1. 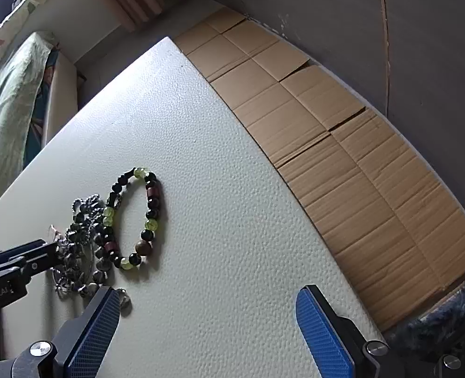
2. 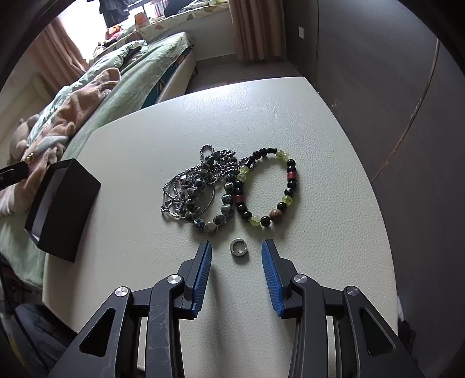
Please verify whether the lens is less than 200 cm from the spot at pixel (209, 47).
Yes.
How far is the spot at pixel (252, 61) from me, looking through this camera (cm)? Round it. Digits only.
126
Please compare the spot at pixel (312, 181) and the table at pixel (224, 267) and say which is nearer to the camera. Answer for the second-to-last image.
table at pixel (224, 267)
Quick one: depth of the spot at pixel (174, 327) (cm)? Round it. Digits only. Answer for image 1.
14
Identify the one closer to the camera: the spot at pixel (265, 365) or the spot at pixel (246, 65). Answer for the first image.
spot at pixel (265, 365)
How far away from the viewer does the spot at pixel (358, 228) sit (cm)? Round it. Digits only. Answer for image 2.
11
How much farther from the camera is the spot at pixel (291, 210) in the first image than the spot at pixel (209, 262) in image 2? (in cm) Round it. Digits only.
3
